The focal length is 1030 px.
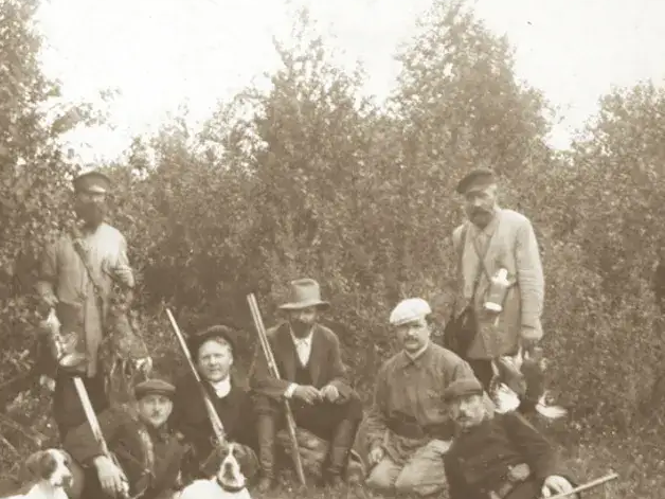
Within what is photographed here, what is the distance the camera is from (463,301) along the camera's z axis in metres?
7.78

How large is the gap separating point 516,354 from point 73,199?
3460mm

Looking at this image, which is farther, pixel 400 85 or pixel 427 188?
pixel 400 85

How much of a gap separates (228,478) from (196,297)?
4.14m

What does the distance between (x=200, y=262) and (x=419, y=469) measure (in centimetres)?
387

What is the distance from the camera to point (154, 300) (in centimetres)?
969

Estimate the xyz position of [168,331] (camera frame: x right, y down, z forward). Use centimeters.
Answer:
(-145, 72, 907)

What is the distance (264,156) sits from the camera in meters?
10.7

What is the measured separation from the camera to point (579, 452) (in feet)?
28.1

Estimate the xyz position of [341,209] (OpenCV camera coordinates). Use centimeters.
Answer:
(9, -39, 1007)

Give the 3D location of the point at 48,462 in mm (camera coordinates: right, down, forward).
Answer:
(-1680, 1258, 5999)

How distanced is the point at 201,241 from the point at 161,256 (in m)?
0.48

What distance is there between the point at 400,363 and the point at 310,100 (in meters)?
3.82

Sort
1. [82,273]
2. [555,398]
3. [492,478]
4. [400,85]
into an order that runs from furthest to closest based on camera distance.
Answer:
[400,85] → [555,398] → [82,273] → [492,478]

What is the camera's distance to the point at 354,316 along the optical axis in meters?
9.96

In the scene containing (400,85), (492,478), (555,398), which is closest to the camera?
(492,478)

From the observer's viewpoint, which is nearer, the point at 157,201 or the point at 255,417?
the point at 255,417

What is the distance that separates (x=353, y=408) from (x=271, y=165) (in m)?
3.38

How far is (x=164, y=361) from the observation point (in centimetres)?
887

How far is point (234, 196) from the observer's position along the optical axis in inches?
424

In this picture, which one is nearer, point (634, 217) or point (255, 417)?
point (255, 417)

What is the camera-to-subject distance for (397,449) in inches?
308

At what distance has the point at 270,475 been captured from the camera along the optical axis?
25.0 ft
